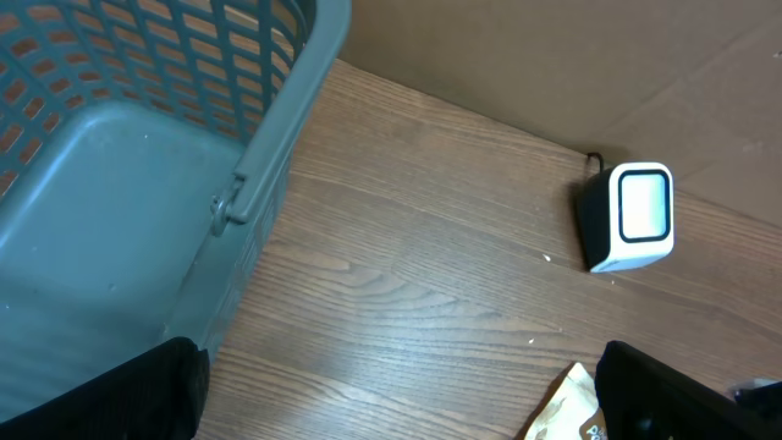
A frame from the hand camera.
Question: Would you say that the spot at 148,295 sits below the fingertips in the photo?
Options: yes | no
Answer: no

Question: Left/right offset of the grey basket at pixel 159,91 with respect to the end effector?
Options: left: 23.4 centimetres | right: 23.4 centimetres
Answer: left: 23.4 centimetres

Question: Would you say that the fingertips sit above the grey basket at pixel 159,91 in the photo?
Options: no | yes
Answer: no

